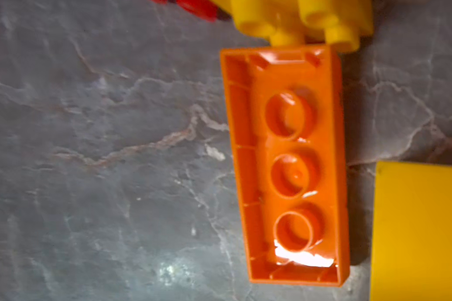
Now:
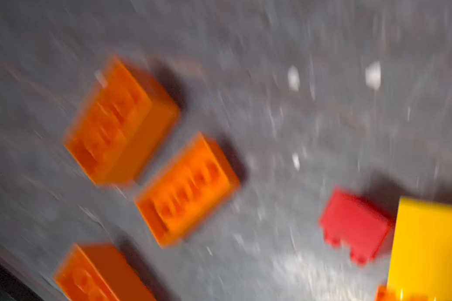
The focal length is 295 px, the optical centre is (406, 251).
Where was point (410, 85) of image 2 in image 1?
out of view
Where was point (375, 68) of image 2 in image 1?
out of view
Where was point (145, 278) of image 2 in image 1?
out of view
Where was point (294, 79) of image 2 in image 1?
out of view
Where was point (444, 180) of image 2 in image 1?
out of view
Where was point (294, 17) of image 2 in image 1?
out of view
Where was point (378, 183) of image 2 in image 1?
out of view
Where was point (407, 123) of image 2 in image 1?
out of view
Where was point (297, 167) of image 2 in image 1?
out of view
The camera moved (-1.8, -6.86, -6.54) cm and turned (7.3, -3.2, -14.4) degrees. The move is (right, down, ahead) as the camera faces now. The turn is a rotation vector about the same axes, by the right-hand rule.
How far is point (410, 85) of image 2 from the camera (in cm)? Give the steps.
Match in image 1: out of view, so can't triangulate
Depth ≈ 15.7 cm
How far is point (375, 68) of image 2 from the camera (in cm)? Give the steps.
Match in image 1: out of view, so can't triangulate
Depth ≈ 16.0 cm
